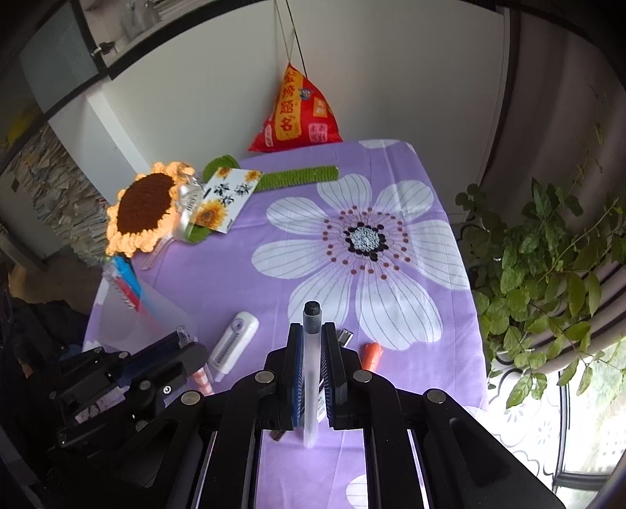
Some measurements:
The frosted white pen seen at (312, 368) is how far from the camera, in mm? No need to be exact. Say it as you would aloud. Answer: One hundred nineteen millimetres.
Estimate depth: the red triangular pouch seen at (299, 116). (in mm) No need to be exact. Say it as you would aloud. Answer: Three hundred eighty-nine millimetres.
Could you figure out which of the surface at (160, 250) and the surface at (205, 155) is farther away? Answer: The surface at (205, 155).
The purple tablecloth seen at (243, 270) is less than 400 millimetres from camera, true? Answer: Yes.
